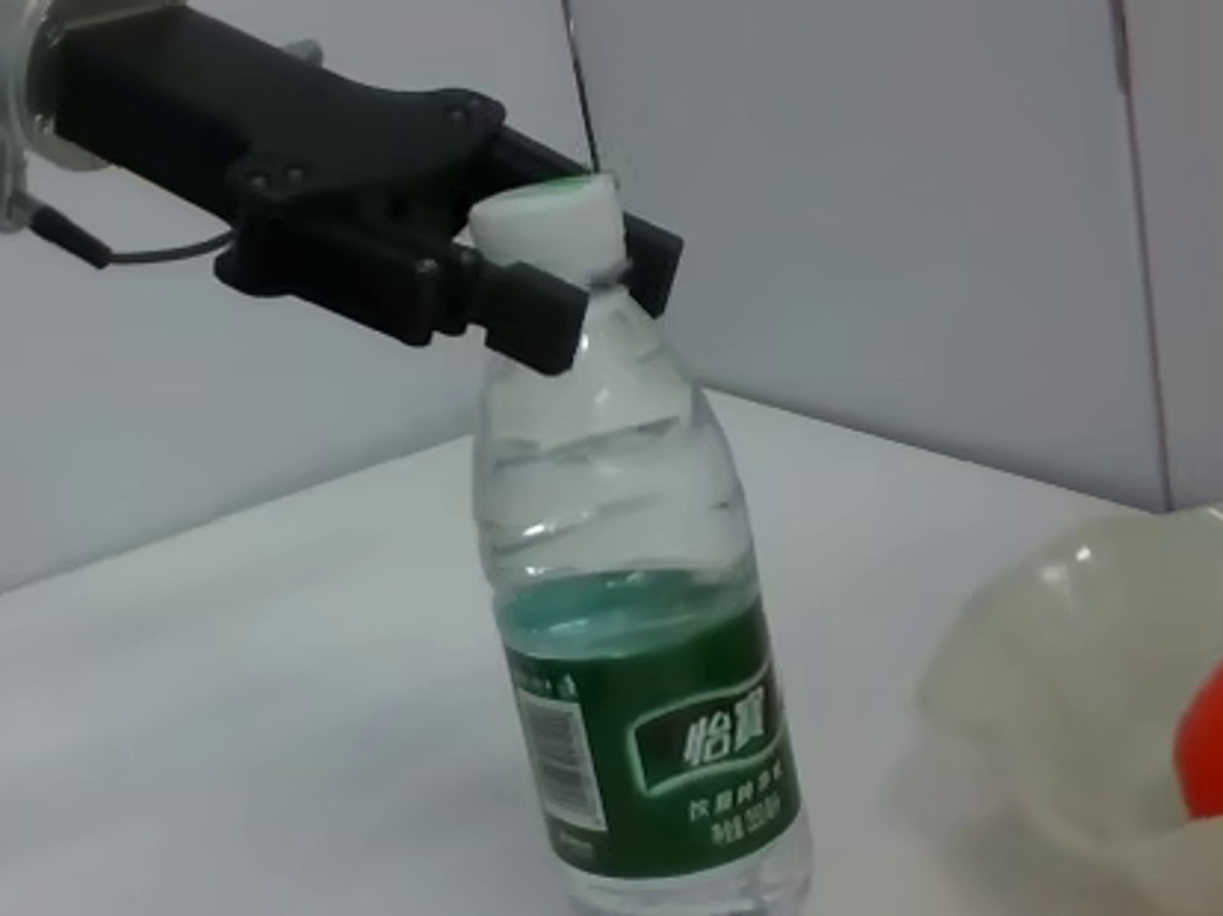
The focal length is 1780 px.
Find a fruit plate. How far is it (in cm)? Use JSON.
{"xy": [1073, 663], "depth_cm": 53.4}
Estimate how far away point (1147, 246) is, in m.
0.68
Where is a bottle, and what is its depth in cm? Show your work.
Position in the image: (610, 494)
Endpoints: (497, 609), (751, 553)
Span in pixels = sqrt((751 - 497)**2 + (609 - 553)**2) = 260 px
Real span ~ 5.8 cm
Distance = focal length * real span / span in pixels = 1780 * 5.8 / 260 = 39.7 cm
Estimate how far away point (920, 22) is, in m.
0.75
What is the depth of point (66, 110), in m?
0.43
